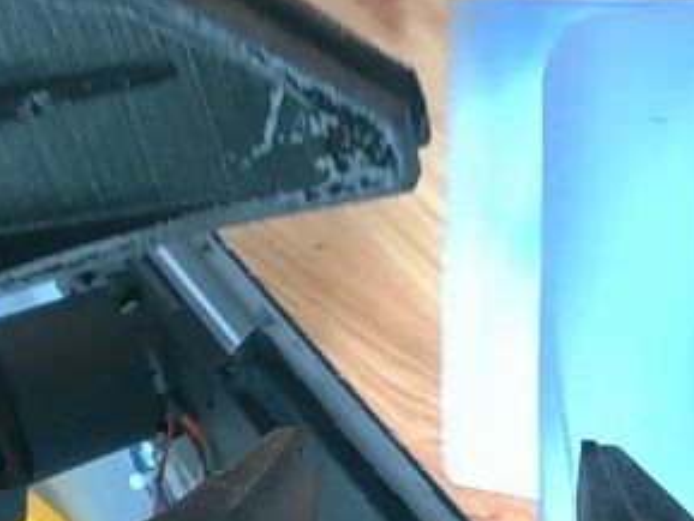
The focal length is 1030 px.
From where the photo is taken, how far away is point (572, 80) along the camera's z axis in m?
0.170

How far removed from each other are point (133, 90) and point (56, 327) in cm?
25.8

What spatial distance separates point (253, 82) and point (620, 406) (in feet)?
0.286

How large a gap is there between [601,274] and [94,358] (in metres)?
0.250

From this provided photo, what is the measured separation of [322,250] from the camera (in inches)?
11.70

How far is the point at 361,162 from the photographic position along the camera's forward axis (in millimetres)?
146

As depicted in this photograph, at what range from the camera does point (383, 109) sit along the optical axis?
0.143 metres

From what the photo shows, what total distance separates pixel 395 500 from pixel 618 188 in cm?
17.5

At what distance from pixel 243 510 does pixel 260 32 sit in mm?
63

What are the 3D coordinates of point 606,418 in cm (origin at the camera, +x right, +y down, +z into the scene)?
(4.7, 2.9, 18.2)

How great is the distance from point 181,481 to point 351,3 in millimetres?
253

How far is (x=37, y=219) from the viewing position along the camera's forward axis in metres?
0.156

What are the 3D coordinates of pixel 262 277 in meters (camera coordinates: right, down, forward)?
(-0.025, 0.006, 0.334)

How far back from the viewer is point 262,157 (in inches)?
5.80

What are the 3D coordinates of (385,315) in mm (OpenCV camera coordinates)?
(11, 15, 278)

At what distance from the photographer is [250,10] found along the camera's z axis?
14.2cm

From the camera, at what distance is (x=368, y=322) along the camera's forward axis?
0.944 feet

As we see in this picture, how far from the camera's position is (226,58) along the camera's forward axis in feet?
0.461
